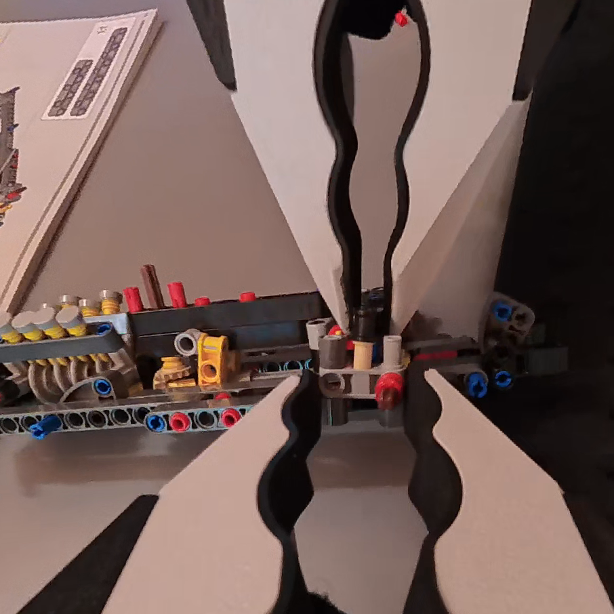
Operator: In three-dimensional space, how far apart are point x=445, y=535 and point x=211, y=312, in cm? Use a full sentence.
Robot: Point x=211, y=312 lies at a distance from point x=445, y=535 of about 12.5 cm.
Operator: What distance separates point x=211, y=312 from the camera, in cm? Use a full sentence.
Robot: Point x=211, y=312 has a depth from the camera of 18.7 cm.
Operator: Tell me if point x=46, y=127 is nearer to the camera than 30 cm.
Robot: No.
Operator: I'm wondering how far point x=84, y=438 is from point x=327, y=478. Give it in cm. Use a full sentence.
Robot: The Euclidean distance from point x=327, y=478 to point x=84, y=438 measures 10.6 cm.
